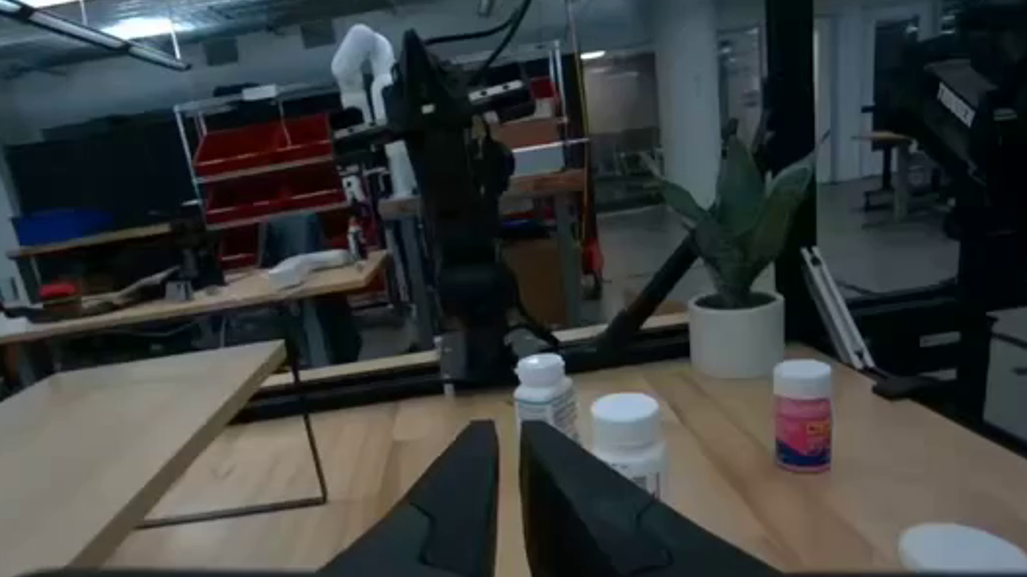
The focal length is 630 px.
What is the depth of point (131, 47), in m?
4.548
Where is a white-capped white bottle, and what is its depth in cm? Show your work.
Position in the image: (544, 398)
Edge pixels: (515, 399), (573, 395)
Apparent size = √((573 − 515)² + (399 − 395)²) = 58 px
True size ≈ 5.0 cm
Depth = focal length × true size / apparent size = 630 × 5.0 / 58 = 54.3 cm
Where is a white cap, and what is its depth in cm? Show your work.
Position in the image: (622, 410)
Edge pixels: (593, 422), (660, 419)
Apparent size = √((660 − 593)² + (422 − 419)²) = 67 px
True size ≈ 4.0 cm
Depth = focal length × true size / apparent size = 630 × 4.0 / 67 = 37.6 cm
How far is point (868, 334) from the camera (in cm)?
72.4
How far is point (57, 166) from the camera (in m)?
4.647
